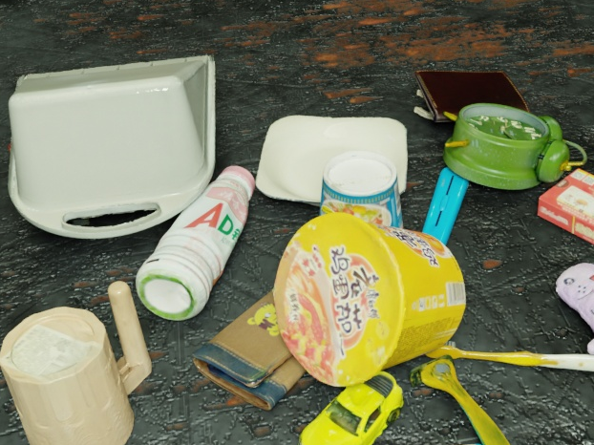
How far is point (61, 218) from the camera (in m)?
0.915
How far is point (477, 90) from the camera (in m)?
1.046
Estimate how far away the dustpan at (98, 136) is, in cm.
91.9
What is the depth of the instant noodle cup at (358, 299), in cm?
73.6
